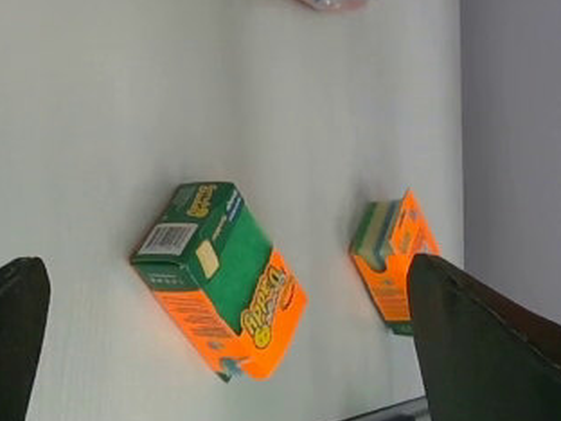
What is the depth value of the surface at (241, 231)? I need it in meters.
0.450 meters

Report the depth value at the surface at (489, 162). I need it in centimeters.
90.4 centimeters

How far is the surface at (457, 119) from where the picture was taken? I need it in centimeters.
87.9 centimeters

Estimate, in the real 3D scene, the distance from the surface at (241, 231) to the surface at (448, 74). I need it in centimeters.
49.9 centimeters

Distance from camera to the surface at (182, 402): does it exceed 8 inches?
yes

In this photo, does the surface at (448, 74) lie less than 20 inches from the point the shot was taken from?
no

